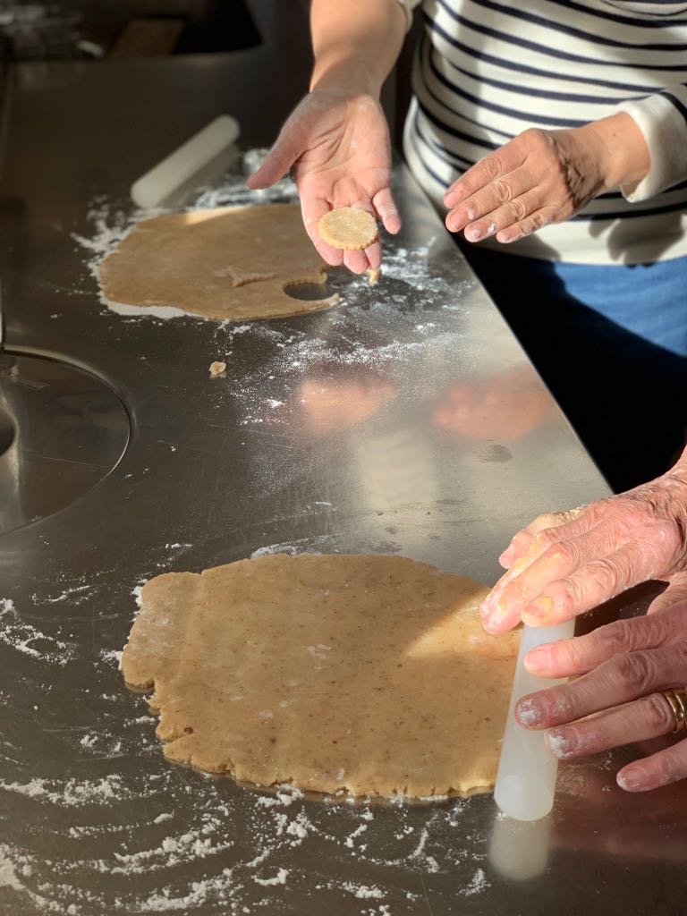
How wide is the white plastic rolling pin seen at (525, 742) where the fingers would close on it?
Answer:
Maybe 2.4 centimetres.
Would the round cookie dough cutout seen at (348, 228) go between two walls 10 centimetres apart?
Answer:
Yes.
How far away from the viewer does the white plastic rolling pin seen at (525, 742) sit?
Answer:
The depth is 88.8 centimetres.
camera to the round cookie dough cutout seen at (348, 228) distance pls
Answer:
It's about 125.1 centimetres away.
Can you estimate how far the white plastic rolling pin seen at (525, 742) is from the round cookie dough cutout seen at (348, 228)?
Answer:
Straight line: 51.6 centimetres.
